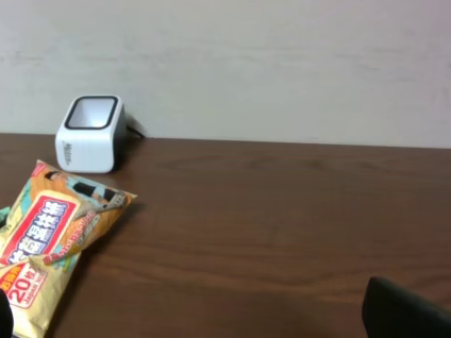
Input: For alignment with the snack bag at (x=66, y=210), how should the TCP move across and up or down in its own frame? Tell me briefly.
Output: Move the gripper 0.114m left and 0.090m down.
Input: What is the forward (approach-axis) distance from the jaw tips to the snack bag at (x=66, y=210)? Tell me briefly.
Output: Roughly 0.230m.
